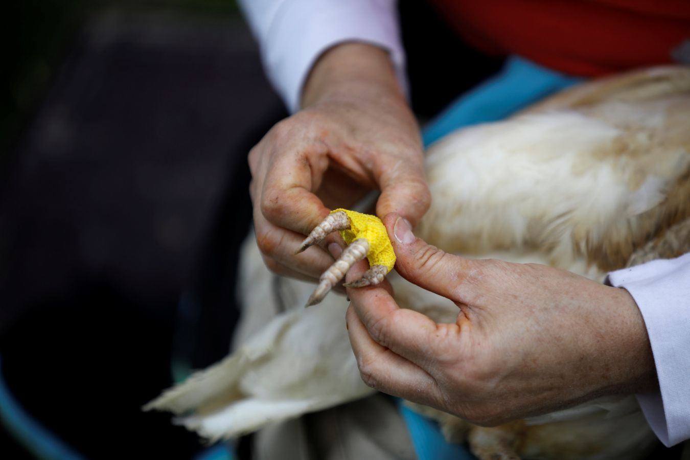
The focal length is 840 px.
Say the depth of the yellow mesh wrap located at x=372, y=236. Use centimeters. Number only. 36
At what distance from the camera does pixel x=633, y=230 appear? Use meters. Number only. 0.41
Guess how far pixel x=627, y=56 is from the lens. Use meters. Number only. 0.52
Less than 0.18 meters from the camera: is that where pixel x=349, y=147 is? No
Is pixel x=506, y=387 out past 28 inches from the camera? No
